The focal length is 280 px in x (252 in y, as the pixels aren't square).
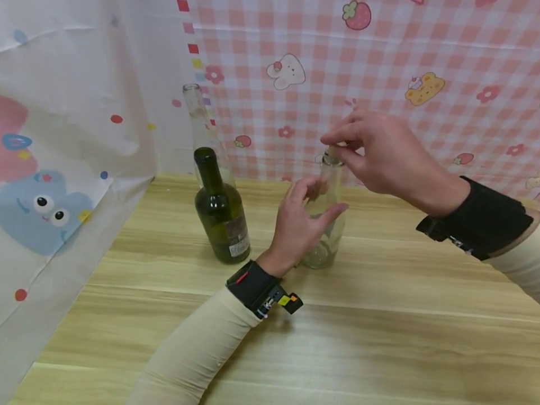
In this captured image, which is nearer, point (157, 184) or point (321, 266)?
point (321, 266)

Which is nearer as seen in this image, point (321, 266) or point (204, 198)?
point (204, 198)

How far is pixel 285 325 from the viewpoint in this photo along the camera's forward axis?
498 millimetres

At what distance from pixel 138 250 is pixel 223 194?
0.961 ft

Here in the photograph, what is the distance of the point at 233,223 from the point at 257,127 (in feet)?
0.882

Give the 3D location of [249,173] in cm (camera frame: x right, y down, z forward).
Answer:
(-5.3, -8.5, 75.7)

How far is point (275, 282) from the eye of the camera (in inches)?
15.95

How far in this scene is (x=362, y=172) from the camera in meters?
0.284

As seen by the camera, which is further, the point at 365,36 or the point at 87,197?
the point at 87,197

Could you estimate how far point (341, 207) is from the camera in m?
0.419

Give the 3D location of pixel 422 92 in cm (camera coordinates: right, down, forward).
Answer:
(28.7, -23.2, 50.5)

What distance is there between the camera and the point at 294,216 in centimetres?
40.2

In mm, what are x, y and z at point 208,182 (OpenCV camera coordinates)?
(-89, -33, 424)

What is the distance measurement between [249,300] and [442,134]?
20.99 inches

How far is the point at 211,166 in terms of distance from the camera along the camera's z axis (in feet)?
1.333

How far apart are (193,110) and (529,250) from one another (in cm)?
49.4

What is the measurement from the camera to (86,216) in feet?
1.861

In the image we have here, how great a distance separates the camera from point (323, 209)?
435mm

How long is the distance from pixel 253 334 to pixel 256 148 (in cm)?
43.9

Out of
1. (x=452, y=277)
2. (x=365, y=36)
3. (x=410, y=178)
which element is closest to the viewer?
(x=410, y=178)

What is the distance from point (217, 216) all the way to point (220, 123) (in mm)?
274

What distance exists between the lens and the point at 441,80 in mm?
482

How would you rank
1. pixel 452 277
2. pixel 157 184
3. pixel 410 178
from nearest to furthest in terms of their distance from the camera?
pixel 410 178
pixel 452 277
pixel 157 184
